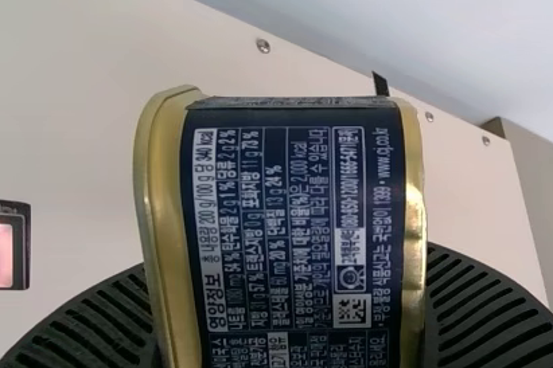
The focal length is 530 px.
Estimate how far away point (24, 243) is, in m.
0.30
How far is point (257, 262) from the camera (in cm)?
9.2
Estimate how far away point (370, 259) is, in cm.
9.2
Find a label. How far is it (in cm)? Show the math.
Position in the image: (292, 192)
Endpoints: (197, 307), (400, 307)
Span in the image = 400 − 197 = 203 px
Actual span ≈ 3.6 cm
Depth = focal length × actual span ÷ span in the image = 530 × 3.6 ÷ 203 = 9.4 cm
